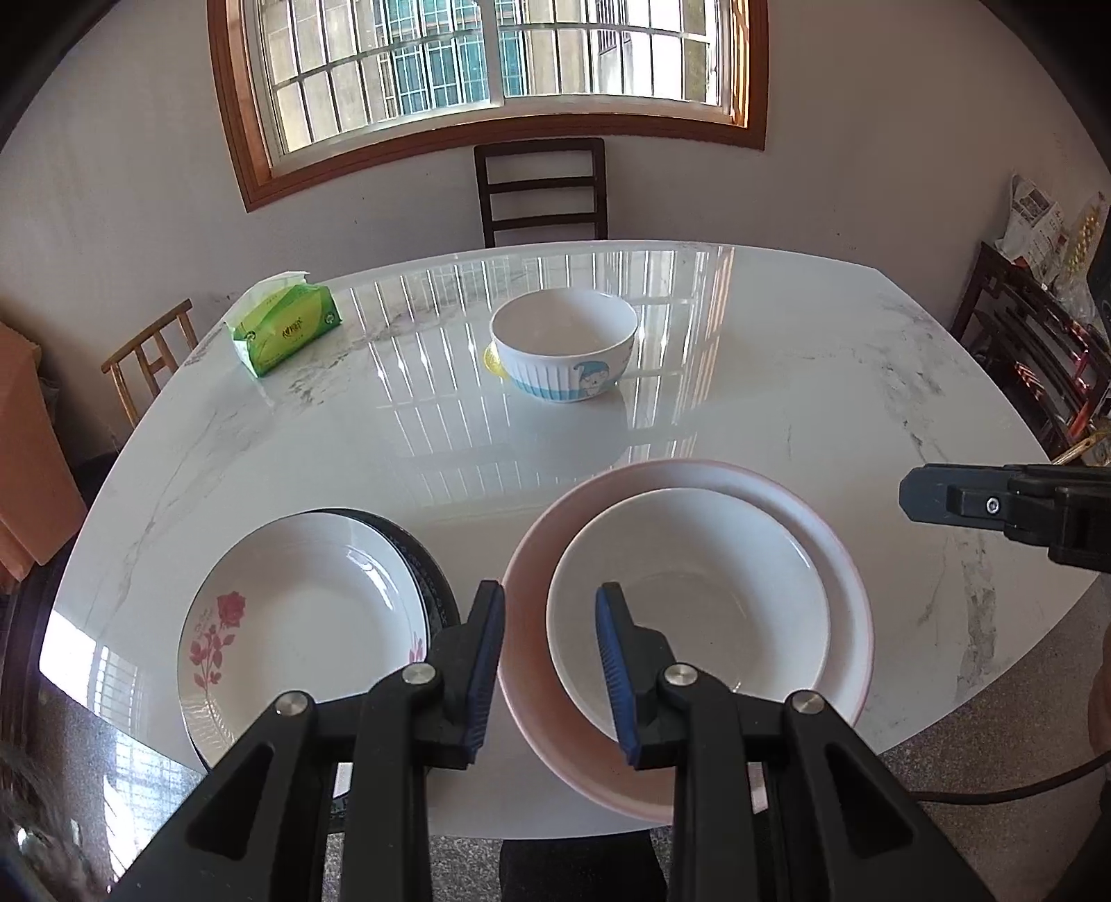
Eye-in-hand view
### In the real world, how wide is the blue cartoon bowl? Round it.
~10 cm

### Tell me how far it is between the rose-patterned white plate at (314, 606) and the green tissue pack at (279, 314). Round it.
~38 cm

